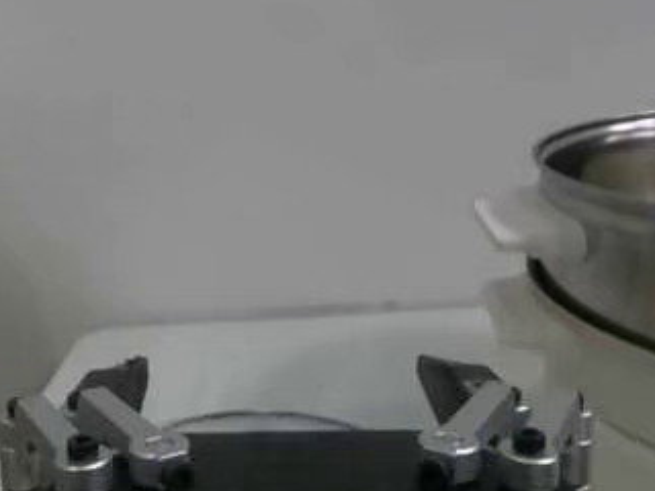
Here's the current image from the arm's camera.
[request] How much is the distance from point (37, 170) to point (197, 273)? Measure in cm.
[reply] About 20.6 centimetres
[request] the depth at point (412, 205)? Measure in cm.
[reply] About 71.2 centimetres
[request] what depth is point (197, 273) at
Measure in cm.
[reply] About 73.3 centimetres
[request] Please give distance of point (70, 316) from point (187, 117). Measure in cm.
[reply] About 26.9 centimetres
[request] the depth at point (187, 117)? Measure in cm.
[reply] About 67.8 centimetres
[request] What distance is point (492, 54) from the camera at? Measure in cm.
[reply] About 66.3 centimetres
[request] I'd like to know the distance between point (492, 54) and point (170, 328). Measure in cm.
[reply] About 43.2 centimetres
